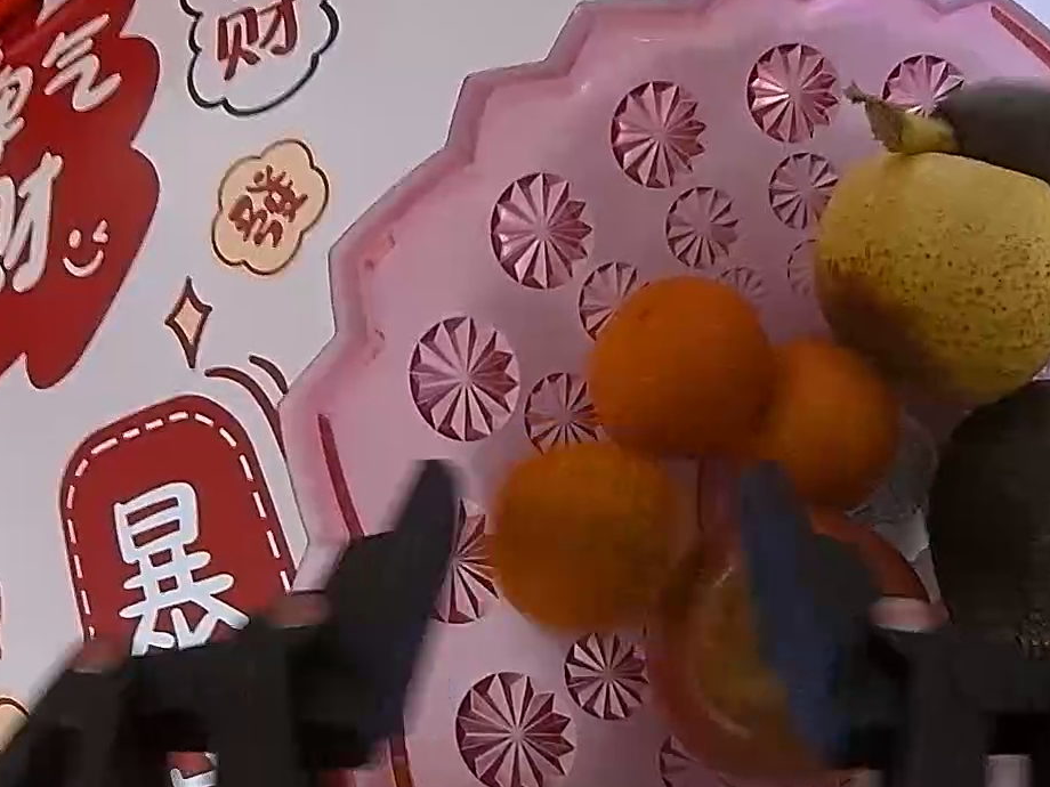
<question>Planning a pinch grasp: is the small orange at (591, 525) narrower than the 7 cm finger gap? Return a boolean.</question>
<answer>true</answer>
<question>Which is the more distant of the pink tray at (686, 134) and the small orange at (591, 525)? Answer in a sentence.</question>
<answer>The pink tray sits farther back.</answer>
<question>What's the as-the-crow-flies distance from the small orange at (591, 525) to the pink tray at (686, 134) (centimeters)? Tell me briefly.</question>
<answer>Looks like 11.0 cm.</answer>
